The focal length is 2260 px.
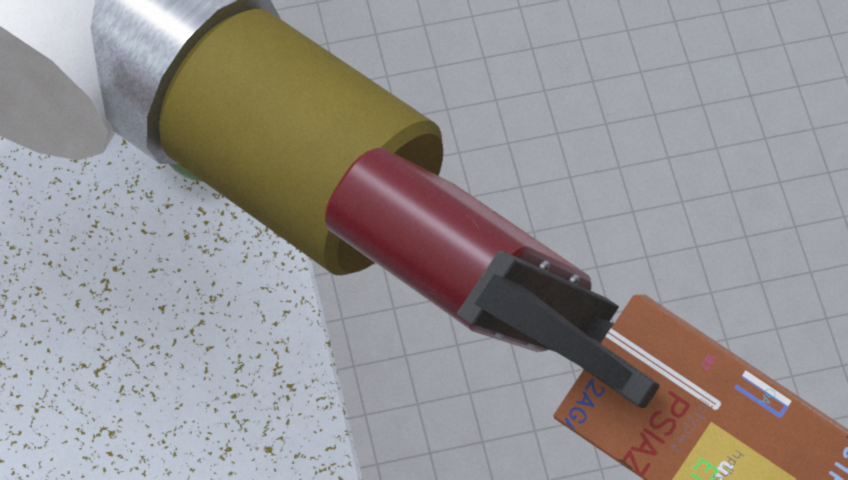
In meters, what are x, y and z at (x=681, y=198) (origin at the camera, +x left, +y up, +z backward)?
(-0.224, 0.036, -1.967)

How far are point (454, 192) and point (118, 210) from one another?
0.346m

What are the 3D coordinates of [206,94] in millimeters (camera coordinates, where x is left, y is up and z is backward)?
(69, 46, -718)

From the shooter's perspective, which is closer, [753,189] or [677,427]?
[677,427]

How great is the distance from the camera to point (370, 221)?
0.674 meters

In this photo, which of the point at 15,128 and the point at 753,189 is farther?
the point at 753,189

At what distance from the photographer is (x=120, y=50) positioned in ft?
2.383

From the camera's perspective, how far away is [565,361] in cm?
189.6

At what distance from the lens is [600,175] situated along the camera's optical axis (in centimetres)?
197.5

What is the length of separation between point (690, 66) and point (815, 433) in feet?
4.614

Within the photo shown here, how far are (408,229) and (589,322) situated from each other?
9.4 cm

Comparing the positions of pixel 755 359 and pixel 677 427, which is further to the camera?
pixel 755 359

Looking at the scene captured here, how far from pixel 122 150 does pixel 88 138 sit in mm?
268

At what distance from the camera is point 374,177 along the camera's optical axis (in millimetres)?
676

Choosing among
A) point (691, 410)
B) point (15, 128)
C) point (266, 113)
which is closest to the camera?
point (691, 410)

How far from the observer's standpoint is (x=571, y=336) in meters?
0.637

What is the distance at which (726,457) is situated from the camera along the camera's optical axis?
645 mm

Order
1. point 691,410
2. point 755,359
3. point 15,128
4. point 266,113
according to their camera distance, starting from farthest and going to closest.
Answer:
point 755,359 > point 15,128 > point 266,113 > point 691,410

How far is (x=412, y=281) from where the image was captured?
672mm

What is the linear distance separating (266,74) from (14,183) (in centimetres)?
33.3

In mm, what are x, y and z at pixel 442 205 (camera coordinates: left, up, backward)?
(-5, 10, -671)

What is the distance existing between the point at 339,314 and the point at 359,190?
1.238 m

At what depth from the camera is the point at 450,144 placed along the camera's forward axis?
198.5 cm
